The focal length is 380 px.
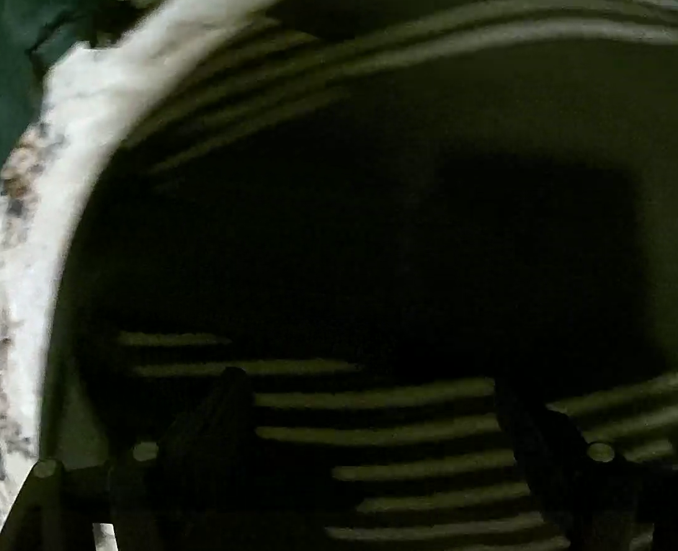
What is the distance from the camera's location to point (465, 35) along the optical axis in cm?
15.6

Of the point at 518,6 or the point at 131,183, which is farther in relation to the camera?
the point at 131,183

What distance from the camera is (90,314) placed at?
0.686ft

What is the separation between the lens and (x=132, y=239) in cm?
20.5

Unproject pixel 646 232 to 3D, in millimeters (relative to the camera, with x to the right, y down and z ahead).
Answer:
(125, -17, 119)

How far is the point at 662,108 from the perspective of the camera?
0.12m

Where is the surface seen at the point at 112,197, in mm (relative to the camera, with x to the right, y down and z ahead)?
(-153, -51, 221)

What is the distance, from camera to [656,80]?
0.12 metres

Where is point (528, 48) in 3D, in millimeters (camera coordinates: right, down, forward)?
(89, -111, 144)

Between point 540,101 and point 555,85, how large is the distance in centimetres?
1.3

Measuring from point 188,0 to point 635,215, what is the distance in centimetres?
30.3

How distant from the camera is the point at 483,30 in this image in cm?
15.3

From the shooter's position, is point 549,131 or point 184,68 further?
point 184,68

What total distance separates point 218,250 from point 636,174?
0.20 metres

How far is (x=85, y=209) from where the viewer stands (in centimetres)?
23.0

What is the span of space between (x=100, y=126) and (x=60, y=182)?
0.06 m

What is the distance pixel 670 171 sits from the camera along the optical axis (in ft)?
0.38

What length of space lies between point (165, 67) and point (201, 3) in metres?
0.06

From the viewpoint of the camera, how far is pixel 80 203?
0.24 meters

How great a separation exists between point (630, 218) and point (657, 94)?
72 millimetres
